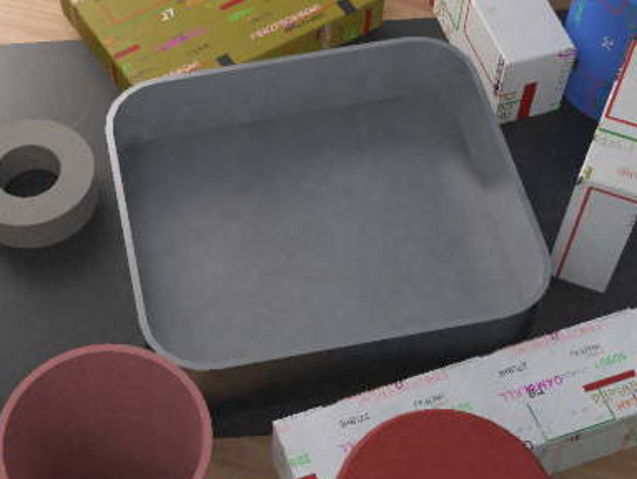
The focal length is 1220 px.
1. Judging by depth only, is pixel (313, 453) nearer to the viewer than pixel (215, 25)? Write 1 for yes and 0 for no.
1
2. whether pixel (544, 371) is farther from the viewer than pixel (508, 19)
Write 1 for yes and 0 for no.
0
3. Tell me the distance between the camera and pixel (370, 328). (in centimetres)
55.6
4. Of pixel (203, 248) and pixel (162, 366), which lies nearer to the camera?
pixel (162, 366)
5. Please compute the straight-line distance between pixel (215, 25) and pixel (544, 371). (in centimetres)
25.4
